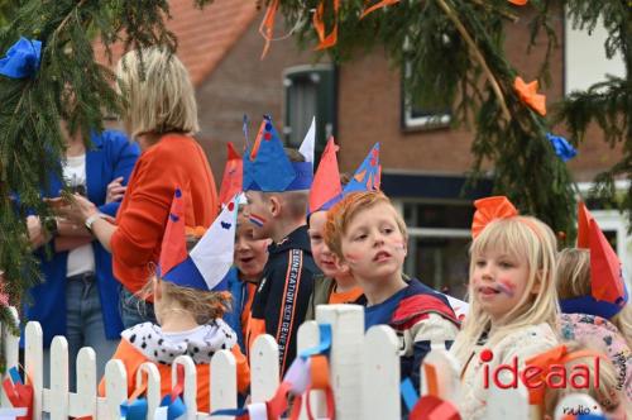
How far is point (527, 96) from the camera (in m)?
10.132
